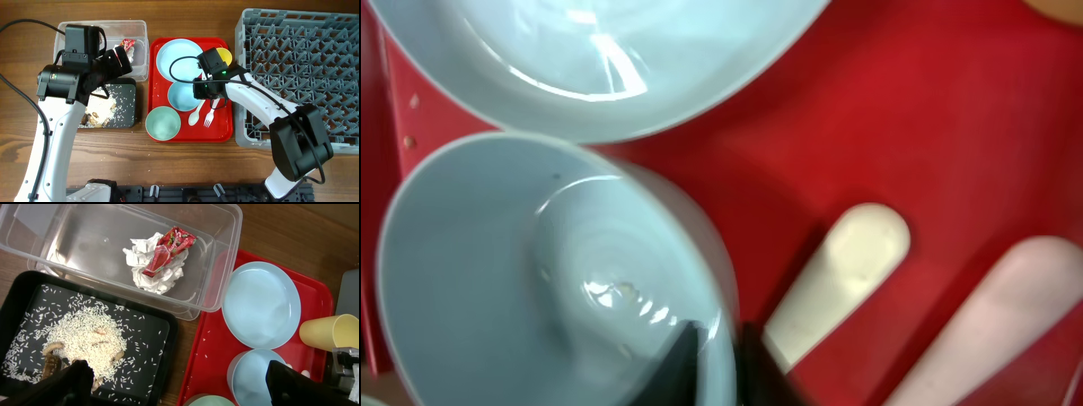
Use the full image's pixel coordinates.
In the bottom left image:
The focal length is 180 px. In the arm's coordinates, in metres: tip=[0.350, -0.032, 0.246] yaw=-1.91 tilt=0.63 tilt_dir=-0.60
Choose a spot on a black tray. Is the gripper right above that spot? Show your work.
Black tray: pixel (162, 355)
Spot straight below the gripper: (153, 343)
Gap right in the image ~ 0.017 m
Gap up in the image ~ -0.022 m
Image right, in the arm's axes = (cos(yaw), sin(yaw)) = (cos(-1.91), sin(-1.91)) = (-0.333, -0.943)
Image up, in the arm's axes = (-sin(yaw), cos(yaw)) = (0.943, -0.333)
Move = gap right * image right + gap up * image up = 0.017 * (-0.333, -0.943) + (-0.022) * (0.943, -0.333) = (-0.026, -0.009) m
Target = tip + move = (0.350, -0.032) + (-0.026, -0.009) = (0.324, -0.041) m
Distance to move = sqrt((-0.026)**2 + (-0.009)**2) = 0.028 m
Lined up (within 0.02 m)? 0.028 >= 0.02, so no
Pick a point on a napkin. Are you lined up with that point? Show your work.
Napkin: pixel (139, 257)
Spot straight below the gripper: (153, 343)
Gap right in the image ~ -0.031 m
Gap up in the image ~ 0.147 m
Image right, in the arm's axes = (cos(yaw), sin(yaw)) = (cos(-1.91), sin(-1.91)) = (-0.333, -0.943)
Image up, in the arm's axes = (-sin(yaw), cos(yaw)) = (0.943, -0.333)
Move = gap right * image right + gap up * image up = -0.031 * (-0.333, -0.943) + 0.147 * (0.943, -0.333) = (0.149, -0.020) m
Target = tip + move = (0.350, -0.032) + (0.149, -0.020) = (0.499, -0.052) m
Distance to move = sqrt(0.149**2 + (-0.020)**2) = 0.150 m
Lined up (within 0.02 m)? 0.150 >= 0.02, so no
